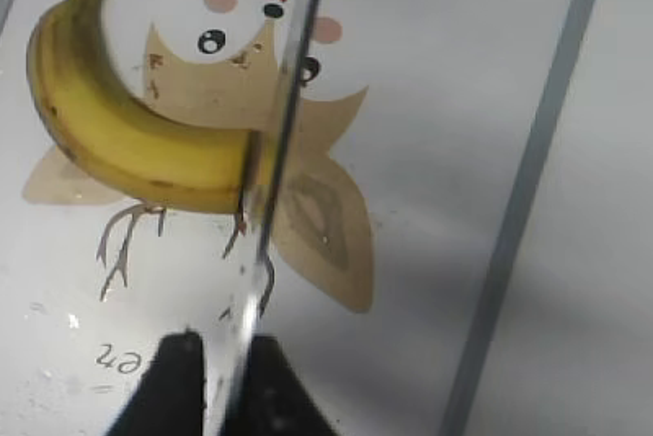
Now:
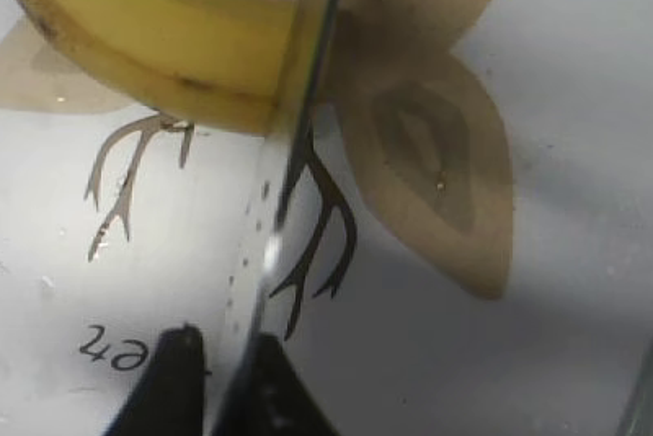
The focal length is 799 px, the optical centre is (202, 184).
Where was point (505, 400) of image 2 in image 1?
[377, 380]
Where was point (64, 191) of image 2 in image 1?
[82, 256]
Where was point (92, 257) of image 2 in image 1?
[102, 298]
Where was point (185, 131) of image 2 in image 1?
[160, 213]
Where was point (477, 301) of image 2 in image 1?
[355, 315]
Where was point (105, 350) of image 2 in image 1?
[112, 360]
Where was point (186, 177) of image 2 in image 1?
[163, 242]
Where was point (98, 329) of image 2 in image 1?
[108, 346]
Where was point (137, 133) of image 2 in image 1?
[129, 215]
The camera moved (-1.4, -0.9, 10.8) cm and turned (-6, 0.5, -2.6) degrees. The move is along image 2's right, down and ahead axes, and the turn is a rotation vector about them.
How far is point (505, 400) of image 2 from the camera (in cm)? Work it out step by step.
In image 1: (377, 380)
Lens distortion: small
Without the rotation = (377, 380) rotated by (6, -0.5, 2.6) degrees = (359, 300)
Disparity in x = 359 − 505 = -146 px
Pixels from centre = 359 − 202 = 157 px
Depth = (focal length × move right − pixels from centre × move ahead) ÷ disparity = (799 × (-1.4) − 157 × 10.8) ÷ (-146) = (-1118.6 − 1695.6) ÷ (-146) = -2814.2 ÷ (-146) = 19.3 cm
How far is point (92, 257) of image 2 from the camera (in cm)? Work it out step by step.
In image 1: (102, 298)
Lens distortion: small
Without the rotation = (102, 298) rotated by (6, -0.5, 2.6) degrees = (93, 209)
Disparity in y = 209 − 257 = -48 px
Pixels from centre = 209 − 184 = 25 px
Depth = (focal length × move down − pixels from centre × move ahead) ÷ disparity = (799 × (-0.9) − 25 × 10.8) ÷ (-48) = (-719.1 − 270) ÷ (-48) = -989.1 ÷ (-48) = 20.6 cm
